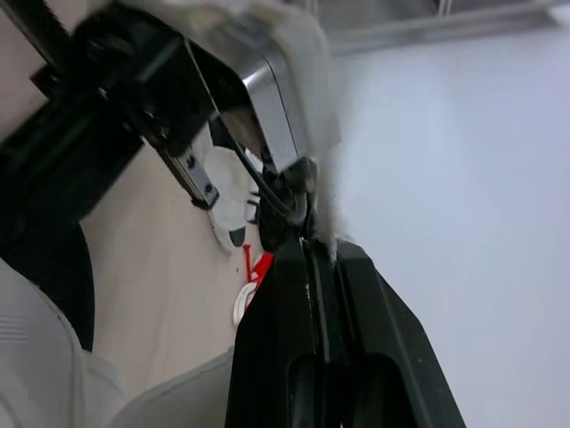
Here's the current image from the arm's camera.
- The spot at pixel <102, 40> — depth (centimetres)?
- Roughly 11.2 centimetres.
- The spot at pixel <280, 105> — depth (centimetres)?
- Roughly 9.2 centimetres.
- The spot at pixel <85, 166> — depth (centimetres)?
- Roughly 12.0 centimetres.
- The spot at pixel <279, 110> — depth (centimetres)?
- Roughly 9.2 centimetres.
